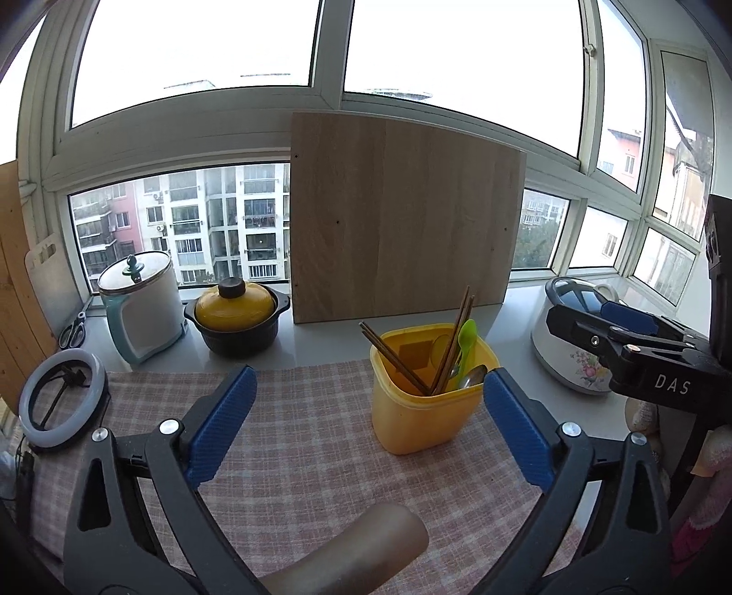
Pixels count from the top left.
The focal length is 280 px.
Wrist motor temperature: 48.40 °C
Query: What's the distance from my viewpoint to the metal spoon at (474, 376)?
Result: Roughly 0.319 metres
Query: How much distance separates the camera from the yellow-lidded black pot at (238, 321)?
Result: Roughly 0.421 metres
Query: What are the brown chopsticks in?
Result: The chopsticks are in the yellow plastic container.
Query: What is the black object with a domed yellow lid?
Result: A cooking pot
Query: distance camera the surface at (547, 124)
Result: Roughly 0.588 metres
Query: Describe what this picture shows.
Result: Robot grippers reach over a checked cloth by a row of windows, with a utensil holder, cookware and a wooden board in view.
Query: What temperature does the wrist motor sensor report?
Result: The wrist motor temperature is 48.40 °C.
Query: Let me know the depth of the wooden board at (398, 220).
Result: Roughly 0.532 metres
